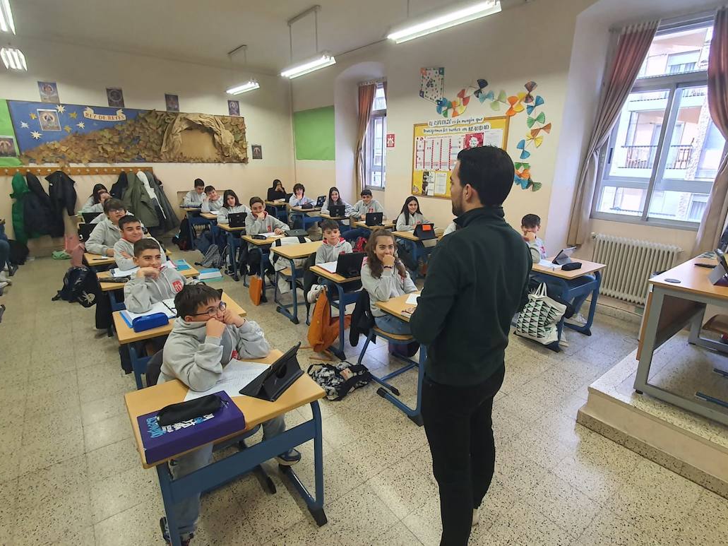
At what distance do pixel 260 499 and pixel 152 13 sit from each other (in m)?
5.89

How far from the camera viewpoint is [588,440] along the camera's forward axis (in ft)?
7.27

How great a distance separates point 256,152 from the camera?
8.30m

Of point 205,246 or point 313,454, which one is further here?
point 205,246

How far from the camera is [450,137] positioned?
16.7 ft

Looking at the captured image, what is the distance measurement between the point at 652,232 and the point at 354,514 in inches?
165

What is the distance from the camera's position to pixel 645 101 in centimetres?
397

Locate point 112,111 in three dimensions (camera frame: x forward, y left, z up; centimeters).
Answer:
(662, 435, 281)

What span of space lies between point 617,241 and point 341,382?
3608 mm

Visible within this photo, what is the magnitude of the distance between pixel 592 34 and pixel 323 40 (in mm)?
3856

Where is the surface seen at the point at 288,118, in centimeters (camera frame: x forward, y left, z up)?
(854, 170, 353)

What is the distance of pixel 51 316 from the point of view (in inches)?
158

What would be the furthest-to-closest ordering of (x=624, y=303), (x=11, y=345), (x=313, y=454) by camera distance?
(x=624, y=303) → (x=11, y=345) → (x=313, y=454)

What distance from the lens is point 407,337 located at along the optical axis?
2475 mm

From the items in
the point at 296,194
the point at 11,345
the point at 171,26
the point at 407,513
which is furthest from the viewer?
the point at 296,194

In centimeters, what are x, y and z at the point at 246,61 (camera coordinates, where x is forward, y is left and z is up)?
(729, 227, 411)

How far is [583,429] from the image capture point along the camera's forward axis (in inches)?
91.2

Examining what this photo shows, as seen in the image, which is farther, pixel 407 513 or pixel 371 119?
pixel 371 119

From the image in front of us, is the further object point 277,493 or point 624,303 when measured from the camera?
point 624,303

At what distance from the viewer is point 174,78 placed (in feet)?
23.3

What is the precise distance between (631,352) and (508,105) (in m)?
3.04

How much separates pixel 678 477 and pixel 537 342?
5.08 ft

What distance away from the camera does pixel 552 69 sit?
3914mm
